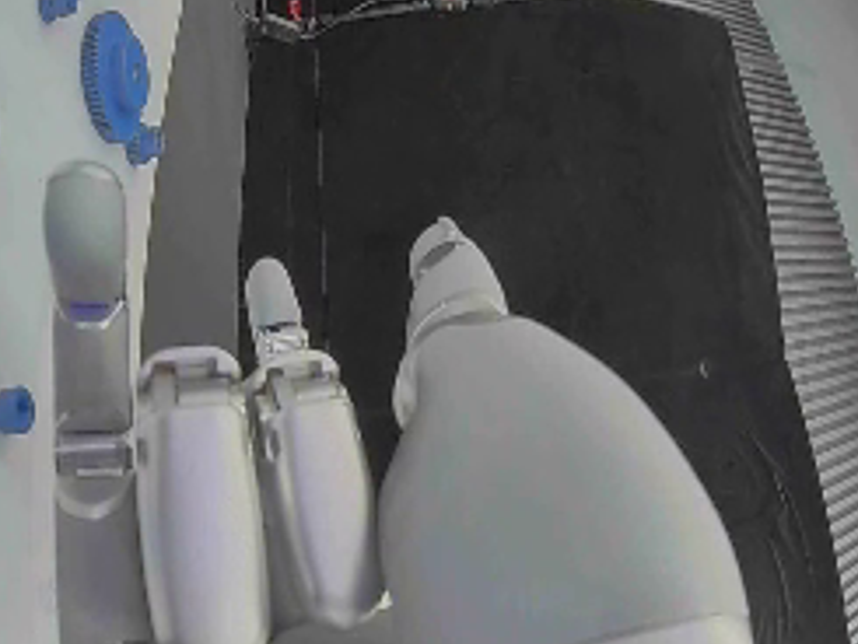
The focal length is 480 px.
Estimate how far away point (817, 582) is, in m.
0.833
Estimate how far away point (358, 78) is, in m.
0.991
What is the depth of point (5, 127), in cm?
13.5
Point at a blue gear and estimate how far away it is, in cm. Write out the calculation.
Pixel: (113, 64)
Opposite edges: (115, 12), (115, 141)
Span in the image = 141 - 12 = 129 px
True span ≈ 5.7 cm
Distance from the camera = focal length * true span / span in the image = 480 * 5.7 / 129 = 21.2 cm
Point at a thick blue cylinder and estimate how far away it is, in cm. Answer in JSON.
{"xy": [8, 414], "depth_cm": 12.2}
